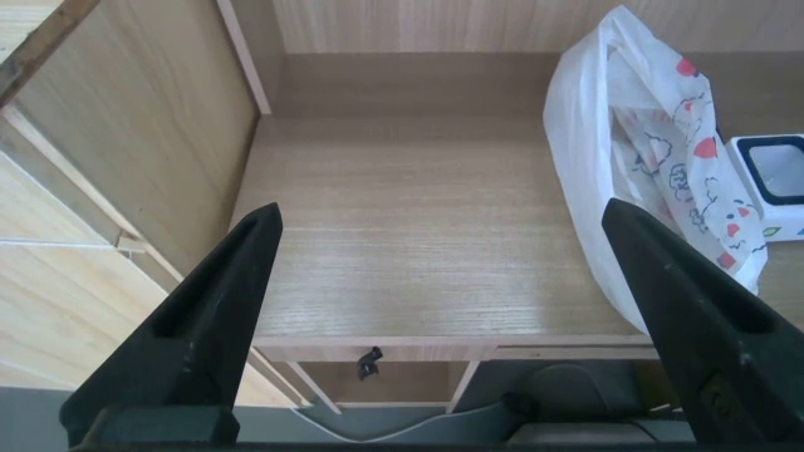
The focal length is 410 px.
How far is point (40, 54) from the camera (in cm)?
26.0
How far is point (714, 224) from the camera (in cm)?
39.1
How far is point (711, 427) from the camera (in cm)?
8.4
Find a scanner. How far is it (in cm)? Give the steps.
Position in the image: (780, 176)
Edge pixels: (765, 136), (770, 241)
Size in pixels = sqrt((770 - 765)^2 + (241 - 136)^2) = 105 px
Real size ≈ 12.3 cm
Distance = focal length * real size / size in pixels = 410 * 12.3 / 105 = 48.0 cm
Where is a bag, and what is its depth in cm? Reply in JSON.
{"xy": [641, 163], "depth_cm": 52.9}
